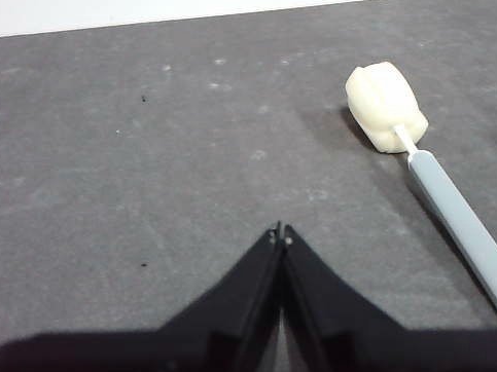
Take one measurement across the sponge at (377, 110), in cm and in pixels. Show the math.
True span ≈ 5.0 cm
Edge pixels: (358, 122), (411, 91)
Span in pixels = √((411 − 358)² + (122 − 91)²) = 61 px
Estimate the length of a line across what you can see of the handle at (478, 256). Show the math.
True span ≈ 1.9 cm
Edge pixels: (469, 263), (496, 244)
Span in pixels = √((496 − 469)² + (263 − 244)²) = 33 px
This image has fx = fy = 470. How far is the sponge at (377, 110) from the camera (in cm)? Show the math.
Distance = focal length × true span ÷ span in pixels = 470 × 5.0 ÷ 61 = 38.5 cm
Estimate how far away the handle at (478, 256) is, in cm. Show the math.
Distance = focal length × true span ÷ span in pixels = 470 × 1.9 ÷ 33 = 27.1 cm
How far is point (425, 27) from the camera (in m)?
0.66
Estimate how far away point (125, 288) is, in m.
0.28
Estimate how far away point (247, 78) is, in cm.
53.4
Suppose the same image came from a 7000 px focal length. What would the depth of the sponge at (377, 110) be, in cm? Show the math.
Distance = focal length × true span ÷ span in pixels = 7000 × 5.0 ÷ 61 = 573.8 cm
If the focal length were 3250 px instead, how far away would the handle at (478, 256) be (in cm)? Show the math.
Distance = focal length × true span ÷ span in pixels = 3250 × 1.9 ÷ 33 = 187.1 cm
